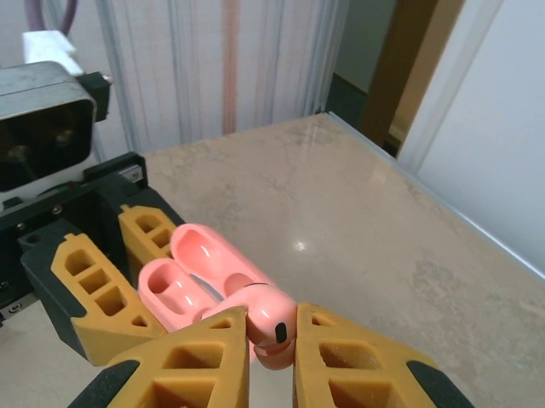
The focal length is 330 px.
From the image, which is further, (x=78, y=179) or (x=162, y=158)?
(x=162, y=158)

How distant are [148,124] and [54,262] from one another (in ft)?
2.019

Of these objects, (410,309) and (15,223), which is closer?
(15,223)

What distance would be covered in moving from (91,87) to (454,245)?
582 millimetres

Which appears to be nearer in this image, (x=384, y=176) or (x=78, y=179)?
(x=78, y=179)

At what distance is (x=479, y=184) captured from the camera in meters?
0.667

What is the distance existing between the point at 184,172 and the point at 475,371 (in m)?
0.543

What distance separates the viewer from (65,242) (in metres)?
0.145

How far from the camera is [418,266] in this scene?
0.519 meters

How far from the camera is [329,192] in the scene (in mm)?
629

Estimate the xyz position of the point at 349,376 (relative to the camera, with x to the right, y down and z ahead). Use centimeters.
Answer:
(1.4, 3.1, 5.9)

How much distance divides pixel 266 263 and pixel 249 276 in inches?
14.41

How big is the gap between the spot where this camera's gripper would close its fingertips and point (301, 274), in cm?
40.1

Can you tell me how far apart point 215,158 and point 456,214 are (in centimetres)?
47.6

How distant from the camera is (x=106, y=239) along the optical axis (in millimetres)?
189

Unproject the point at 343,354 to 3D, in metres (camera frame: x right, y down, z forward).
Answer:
(0.015, 0.033, 0.072)

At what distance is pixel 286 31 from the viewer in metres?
0.727

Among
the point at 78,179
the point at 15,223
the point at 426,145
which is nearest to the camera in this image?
the point at 15,223

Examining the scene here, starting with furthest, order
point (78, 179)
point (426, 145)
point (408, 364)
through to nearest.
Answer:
1. point (426, 145)
2. point (78, 179)
3. point (408, 364)

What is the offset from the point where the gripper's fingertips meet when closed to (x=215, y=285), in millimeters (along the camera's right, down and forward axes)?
(-25, -1, 45)

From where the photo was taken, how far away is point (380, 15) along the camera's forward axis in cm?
254.3

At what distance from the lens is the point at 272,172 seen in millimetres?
655

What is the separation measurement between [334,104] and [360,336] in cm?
290.0

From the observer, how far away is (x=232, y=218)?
555mm

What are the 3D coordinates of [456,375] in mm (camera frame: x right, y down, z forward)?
(223, 210, 401)

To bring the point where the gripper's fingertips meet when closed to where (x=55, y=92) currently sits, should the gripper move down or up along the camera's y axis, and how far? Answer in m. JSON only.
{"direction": "up", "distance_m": 0.077}

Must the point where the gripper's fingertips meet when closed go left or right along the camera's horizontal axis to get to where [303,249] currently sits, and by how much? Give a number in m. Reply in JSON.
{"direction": "right", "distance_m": 0.046}
